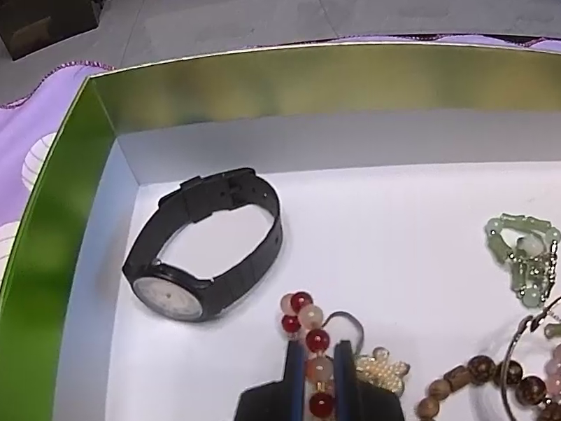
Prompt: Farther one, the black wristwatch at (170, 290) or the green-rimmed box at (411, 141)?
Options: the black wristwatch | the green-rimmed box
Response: the green-rimmed box

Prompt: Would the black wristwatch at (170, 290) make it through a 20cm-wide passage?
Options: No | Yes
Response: Yes

